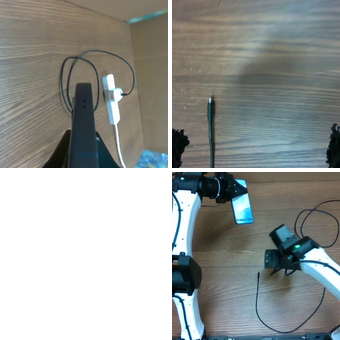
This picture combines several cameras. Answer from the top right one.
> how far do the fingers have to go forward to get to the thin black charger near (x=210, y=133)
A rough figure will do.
For the fingertips to be even with the thin black charger near (x=210, y=133), the arm must advance 10 cm.
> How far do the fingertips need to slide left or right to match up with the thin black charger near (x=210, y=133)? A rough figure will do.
To be in line with the thin black charger near (x=210, y=133), the fingertips should slide 7 cm to the left.
